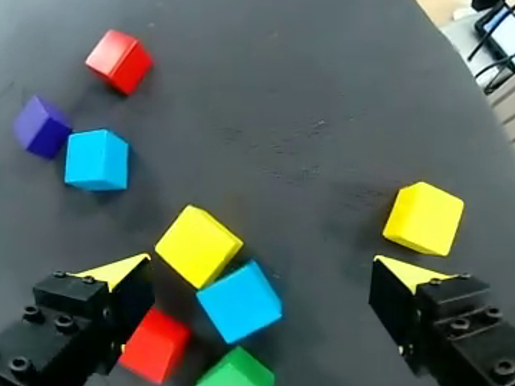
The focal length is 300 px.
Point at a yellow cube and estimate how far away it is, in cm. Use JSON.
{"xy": [200, 246], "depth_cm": 14.0}
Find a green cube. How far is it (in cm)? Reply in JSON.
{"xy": [234, 385], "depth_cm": 11.9}
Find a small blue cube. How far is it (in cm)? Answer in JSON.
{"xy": [240, 302], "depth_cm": 13.1}
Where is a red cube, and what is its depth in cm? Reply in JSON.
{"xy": [157, 345], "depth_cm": 12.8}
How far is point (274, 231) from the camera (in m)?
0.17
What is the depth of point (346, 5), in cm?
20.7
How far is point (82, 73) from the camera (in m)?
0.21
